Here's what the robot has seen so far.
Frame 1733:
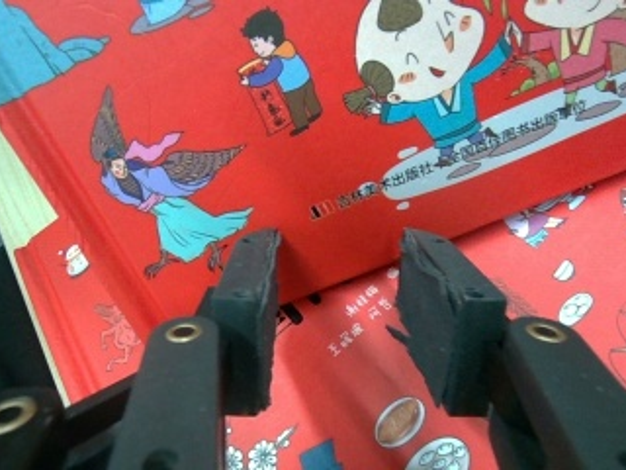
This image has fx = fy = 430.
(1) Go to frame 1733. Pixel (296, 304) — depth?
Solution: Around 12.3 cm
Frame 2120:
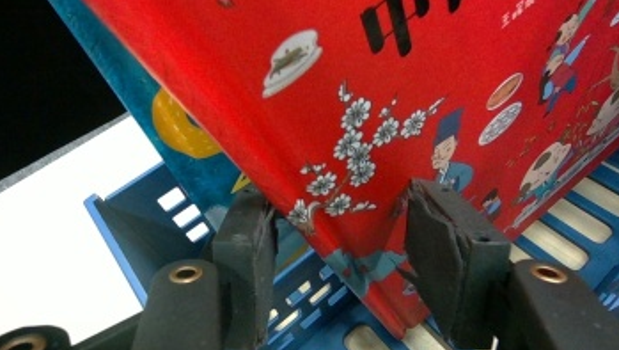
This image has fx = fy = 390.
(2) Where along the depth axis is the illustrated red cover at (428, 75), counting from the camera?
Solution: Around 8.0 cm
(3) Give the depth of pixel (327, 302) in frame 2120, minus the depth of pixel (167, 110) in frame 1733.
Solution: 8.8 cm
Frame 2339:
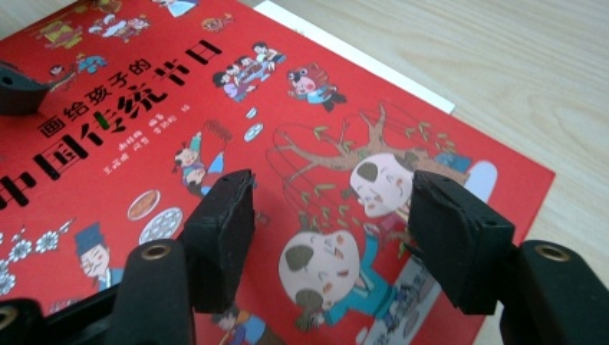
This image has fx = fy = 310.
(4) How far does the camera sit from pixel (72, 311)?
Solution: Around 5.6 cm
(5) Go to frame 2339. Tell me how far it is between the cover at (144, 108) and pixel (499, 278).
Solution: Around 13.9 cm
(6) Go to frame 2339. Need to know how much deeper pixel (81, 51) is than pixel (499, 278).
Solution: Around 8.6 cm
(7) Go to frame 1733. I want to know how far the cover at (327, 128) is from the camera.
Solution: Around 10.8 cm
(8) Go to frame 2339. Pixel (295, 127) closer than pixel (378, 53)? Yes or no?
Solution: Yes
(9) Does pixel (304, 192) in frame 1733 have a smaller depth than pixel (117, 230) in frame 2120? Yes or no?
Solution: Yes
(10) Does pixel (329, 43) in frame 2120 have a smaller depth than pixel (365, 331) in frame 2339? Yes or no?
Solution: Yes
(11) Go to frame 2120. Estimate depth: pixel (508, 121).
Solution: Around 11.6 cm
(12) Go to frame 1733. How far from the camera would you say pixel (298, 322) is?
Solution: Around 12.0 cm
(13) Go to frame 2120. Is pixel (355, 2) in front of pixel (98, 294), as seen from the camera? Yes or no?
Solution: Yes
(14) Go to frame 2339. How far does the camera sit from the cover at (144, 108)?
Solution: Around 13.4 cm
